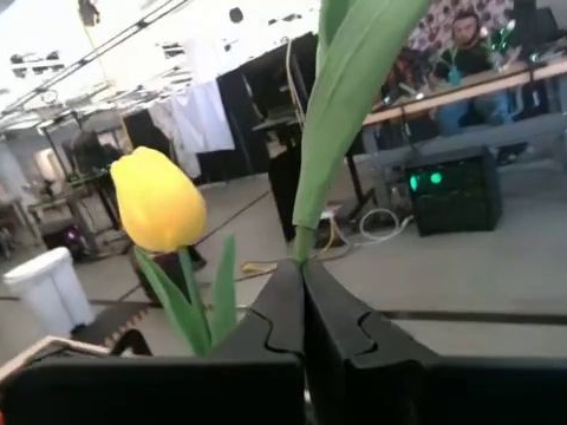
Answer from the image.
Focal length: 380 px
> I'd like the distance from the camera to point x=382, y=321. [metres] Leave out the unit.
0.07
> How far away from the viewer does the bench located at x=520, y=77 sit? [metres] Leave out the unit.
2.92
> Estimate how far from the lens point x=83, y=106 is. [metres] Leave out the unit.
4.89
> Is point x=242, y=53 in front of point x=538, y=318, as seen from the camera? Answer yes or no.
no
